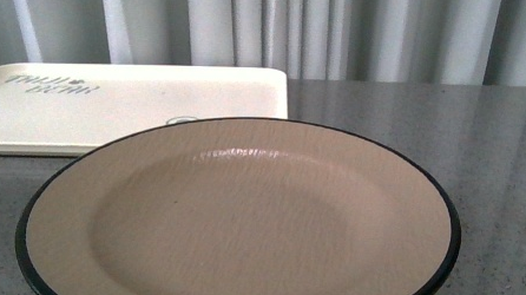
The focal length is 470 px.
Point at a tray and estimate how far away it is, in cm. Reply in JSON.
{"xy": [30, 109], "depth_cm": 50.9}
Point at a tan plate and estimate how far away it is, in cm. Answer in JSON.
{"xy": [250, 237], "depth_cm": 26.9}
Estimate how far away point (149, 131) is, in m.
0.32
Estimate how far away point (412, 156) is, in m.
0.42
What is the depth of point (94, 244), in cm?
23.3
